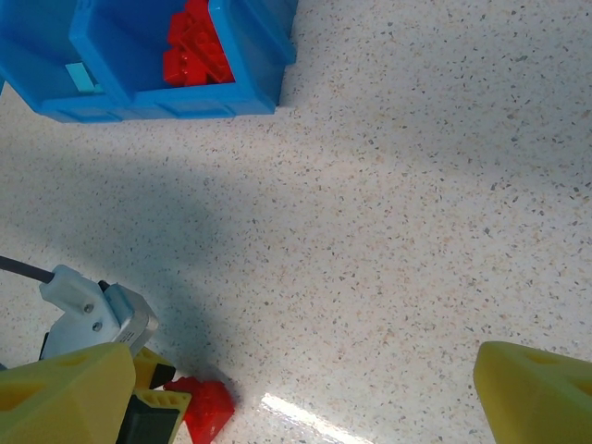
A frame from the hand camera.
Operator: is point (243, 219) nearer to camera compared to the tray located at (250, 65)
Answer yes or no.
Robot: no
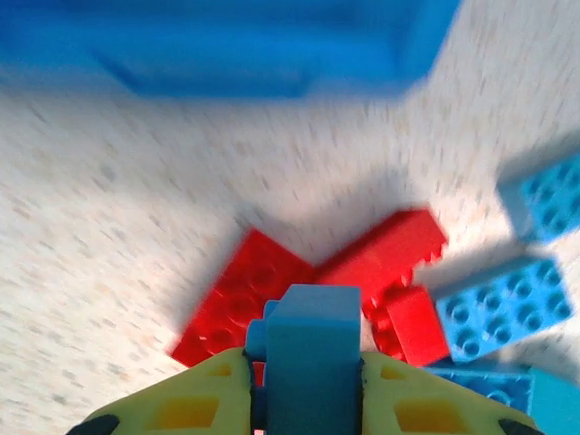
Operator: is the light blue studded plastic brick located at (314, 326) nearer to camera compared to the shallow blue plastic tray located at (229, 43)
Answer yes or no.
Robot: yes
